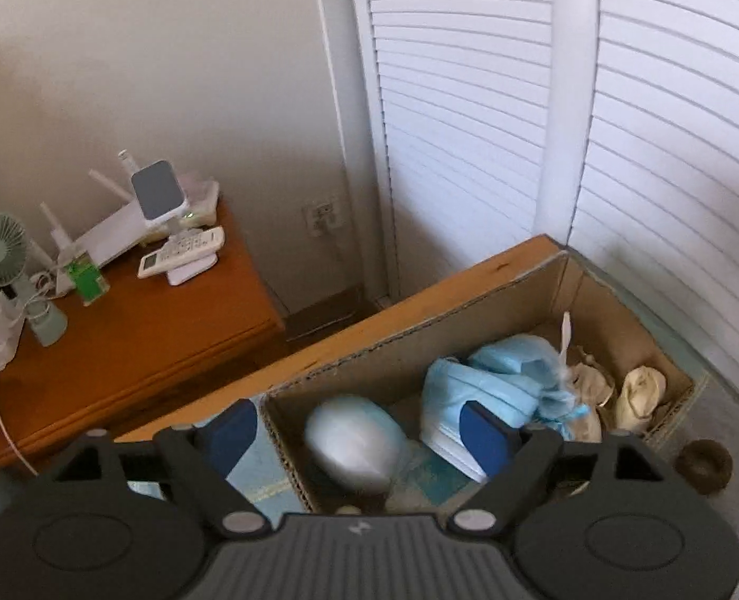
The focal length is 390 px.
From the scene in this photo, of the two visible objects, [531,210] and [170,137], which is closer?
[531,210]

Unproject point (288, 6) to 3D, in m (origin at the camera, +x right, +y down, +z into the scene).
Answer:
(-0.140, -0.528, 0.550)

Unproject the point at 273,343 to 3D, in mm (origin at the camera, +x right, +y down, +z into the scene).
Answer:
(-108, 48, 432)

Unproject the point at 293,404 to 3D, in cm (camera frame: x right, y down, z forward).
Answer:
(-4.2, 5.8, 21.2)

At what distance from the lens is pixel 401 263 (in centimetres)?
93.2

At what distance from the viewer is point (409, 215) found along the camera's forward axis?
78.6 centimetres

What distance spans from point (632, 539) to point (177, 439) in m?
0.10

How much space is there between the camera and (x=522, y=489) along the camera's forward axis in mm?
67

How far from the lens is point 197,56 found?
534 mm

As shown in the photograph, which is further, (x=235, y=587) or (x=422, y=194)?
(x=422, y=194)

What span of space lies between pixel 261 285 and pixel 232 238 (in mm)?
124

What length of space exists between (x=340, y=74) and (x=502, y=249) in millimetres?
451

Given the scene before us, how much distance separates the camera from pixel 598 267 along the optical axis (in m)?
0.36

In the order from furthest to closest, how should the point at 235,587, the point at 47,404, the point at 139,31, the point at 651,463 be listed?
the point at 139,31 > the point at 47,404 > the point at 651,463 > the point at 235,587

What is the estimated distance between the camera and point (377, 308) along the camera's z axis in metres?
1.07

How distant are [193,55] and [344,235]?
0.54 m

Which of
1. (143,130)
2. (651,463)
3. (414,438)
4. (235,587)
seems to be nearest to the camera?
(235,587)

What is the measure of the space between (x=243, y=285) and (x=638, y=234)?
1.448 feet

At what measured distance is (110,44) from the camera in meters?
0.44

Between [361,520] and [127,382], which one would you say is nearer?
[361,520]

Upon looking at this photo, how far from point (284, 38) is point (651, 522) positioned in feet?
2.54

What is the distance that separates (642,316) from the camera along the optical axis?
11.54 inches

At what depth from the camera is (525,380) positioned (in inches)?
7.37
